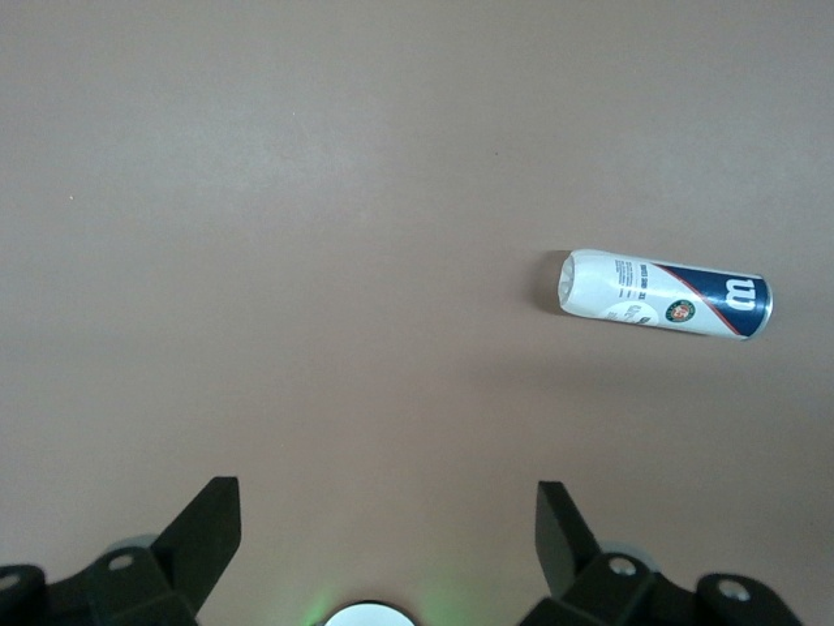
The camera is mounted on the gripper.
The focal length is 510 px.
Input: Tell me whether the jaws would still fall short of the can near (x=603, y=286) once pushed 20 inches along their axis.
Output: nope
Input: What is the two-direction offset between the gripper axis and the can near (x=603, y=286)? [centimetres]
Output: right by 20.2 centimetres, up by 6.4 centimetres
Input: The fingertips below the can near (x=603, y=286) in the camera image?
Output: yep
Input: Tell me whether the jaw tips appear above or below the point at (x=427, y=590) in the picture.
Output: above
